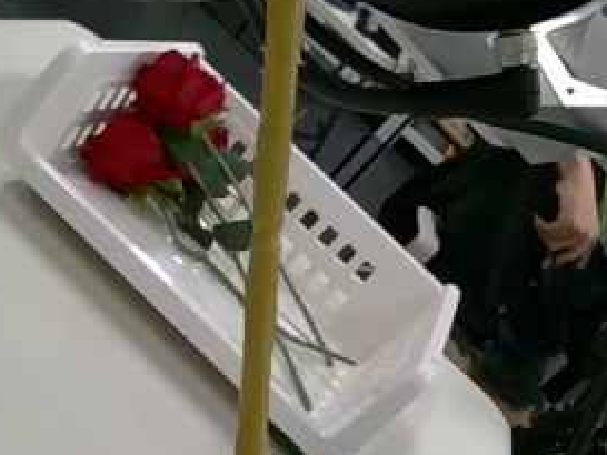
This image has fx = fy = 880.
> Not the length, the width: how wide is the red rose @ x=170, y=87? No need to be exact.
7 cm
> What is the distance between the camera and the red rose @ x=170, y=87? No need to be exact.
74 cm
